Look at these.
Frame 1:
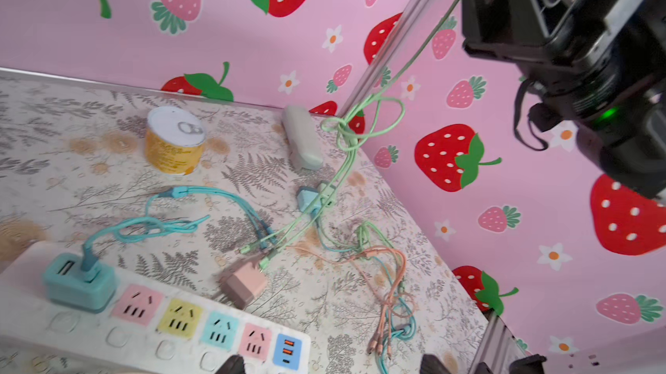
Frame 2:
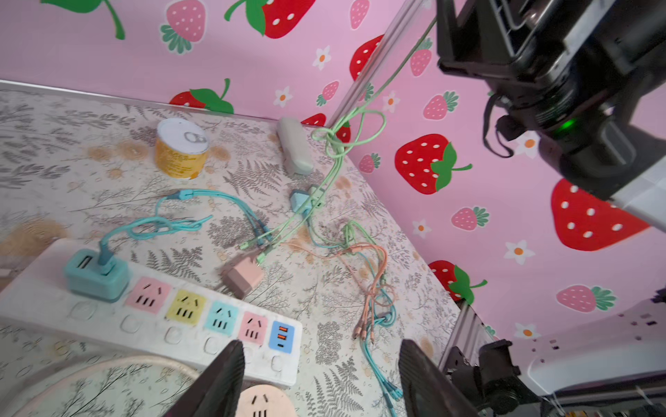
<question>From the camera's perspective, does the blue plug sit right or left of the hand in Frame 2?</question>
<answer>left</answer>
